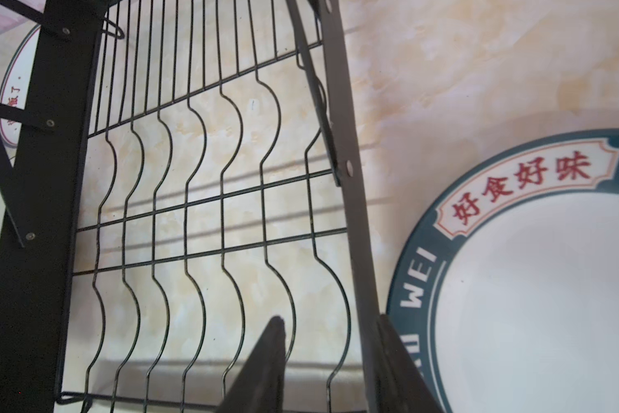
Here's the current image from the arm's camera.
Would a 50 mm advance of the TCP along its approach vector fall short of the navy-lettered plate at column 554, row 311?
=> no
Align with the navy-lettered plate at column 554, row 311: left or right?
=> right
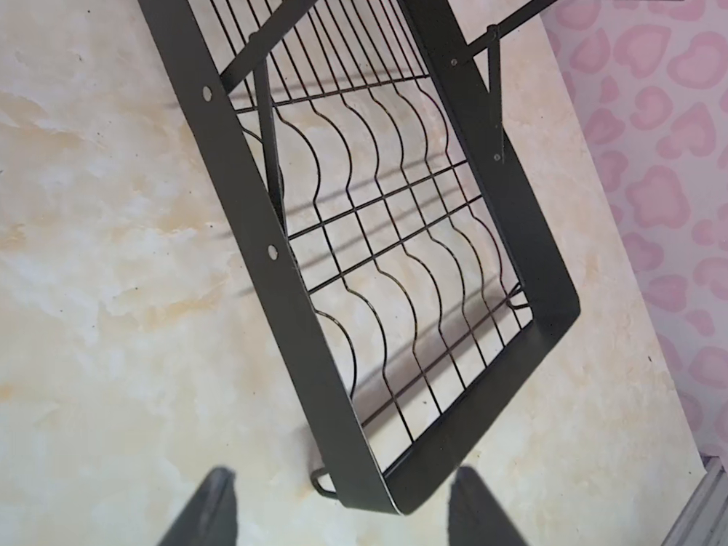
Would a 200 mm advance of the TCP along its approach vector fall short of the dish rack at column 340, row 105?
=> yes
